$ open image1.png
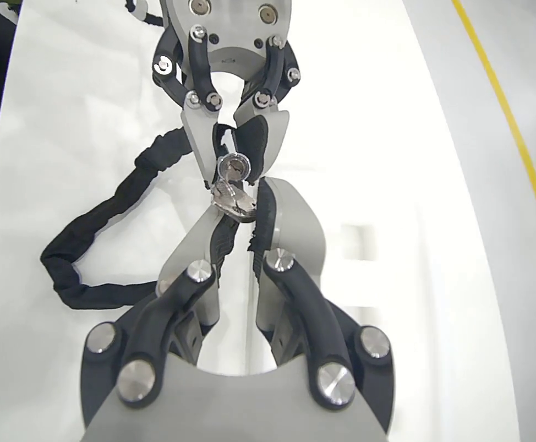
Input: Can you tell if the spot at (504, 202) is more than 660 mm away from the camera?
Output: Yep.
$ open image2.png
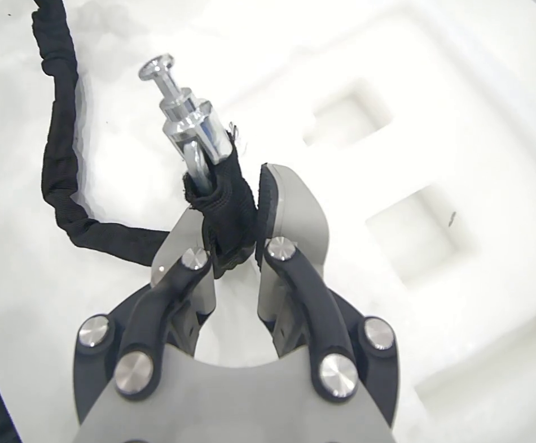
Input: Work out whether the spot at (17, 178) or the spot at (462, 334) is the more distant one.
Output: The spot at (17, 178).
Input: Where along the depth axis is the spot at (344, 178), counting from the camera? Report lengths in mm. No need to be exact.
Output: About 199 mm.
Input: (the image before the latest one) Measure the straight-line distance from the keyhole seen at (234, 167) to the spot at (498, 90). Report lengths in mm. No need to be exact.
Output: About 2218 mm.
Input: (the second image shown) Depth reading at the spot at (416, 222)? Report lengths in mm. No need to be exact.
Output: About 186 mm.
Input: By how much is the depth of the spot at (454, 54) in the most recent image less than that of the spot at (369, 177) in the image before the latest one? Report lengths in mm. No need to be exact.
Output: 142 mm.
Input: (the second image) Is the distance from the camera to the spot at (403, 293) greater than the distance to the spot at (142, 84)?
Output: Nope.
